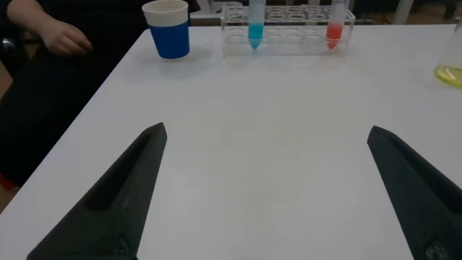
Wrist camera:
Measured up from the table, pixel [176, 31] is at 0.06 m.
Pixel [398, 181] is 0.15 m above the table.
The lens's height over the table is 0.23 m.
